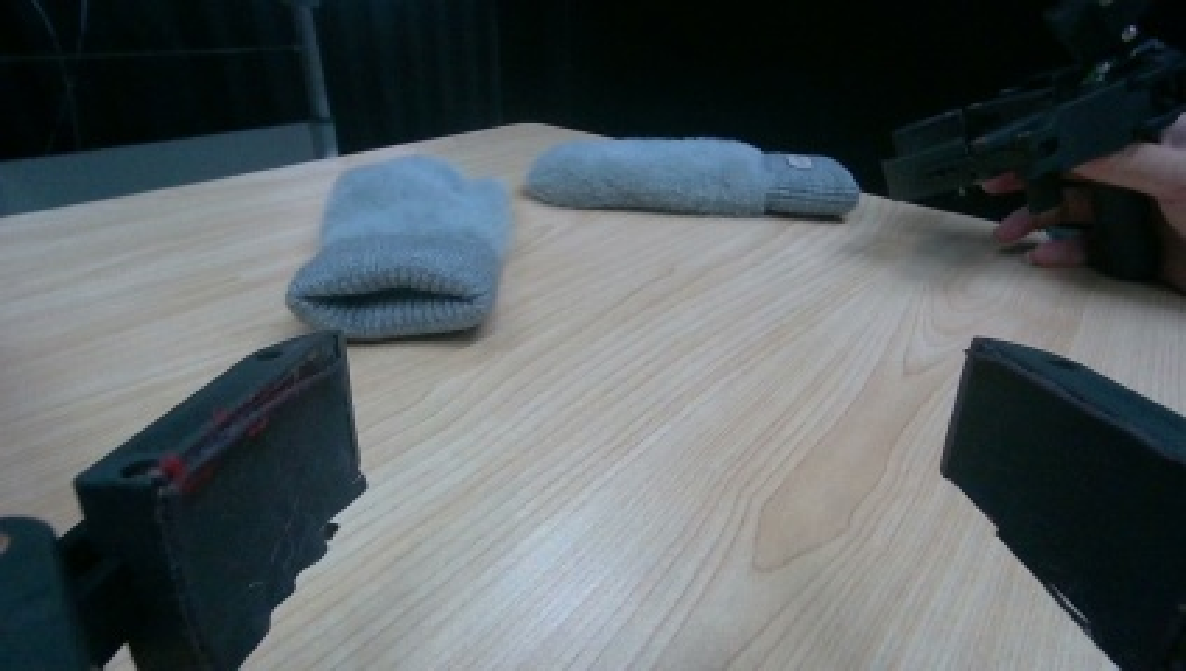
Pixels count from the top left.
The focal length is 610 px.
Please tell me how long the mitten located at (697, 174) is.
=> 216 mm
